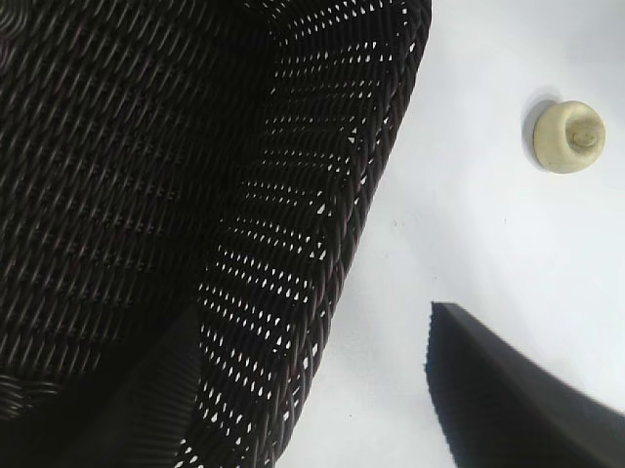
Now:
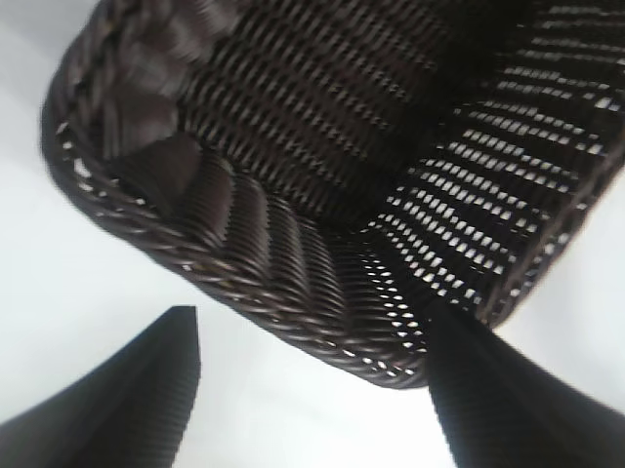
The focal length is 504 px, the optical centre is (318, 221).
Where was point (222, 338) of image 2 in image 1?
out of view
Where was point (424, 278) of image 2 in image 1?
[212, 419]
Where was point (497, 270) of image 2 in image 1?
[267, 396]
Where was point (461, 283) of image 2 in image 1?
[240, 417]
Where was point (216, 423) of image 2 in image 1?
out of view
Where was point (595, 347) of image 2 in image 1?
[410, 392]
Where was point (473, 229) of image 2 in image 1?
[242, 357]
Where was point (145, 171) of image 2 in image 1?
out of view
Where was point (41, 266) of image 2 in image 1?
out of view
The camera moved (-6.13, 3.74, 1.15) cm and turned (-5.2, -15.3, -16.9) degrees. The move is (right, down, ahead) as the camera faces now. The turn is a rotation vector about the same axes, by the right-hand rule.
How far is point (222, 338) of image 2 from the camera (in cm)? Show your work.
Match in image 1: out of view, so can't triangulate
Depth by eye ≈ 30.0 cm
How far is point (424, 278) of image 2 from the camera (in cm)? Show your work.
Match in image 1: (212, 419)
Lens distortion: small
With the camera's turn undone = (212, 419) rotated by (5.2, 15.3, 16.9) degrees = (304, 345)
Parallax in x = 304 - 424 = -120 px
Pixels from centre = 304 - 318 = -14 px
Depth = (focal length · move right - pixels from centre · move ahead) / parallax = (504 · (-6.13) - (-14) · 1.15) / (-120) = (-3089.52 - (-16.1)) / (-120) = -3073.42 / (-120) = 25.6 cm
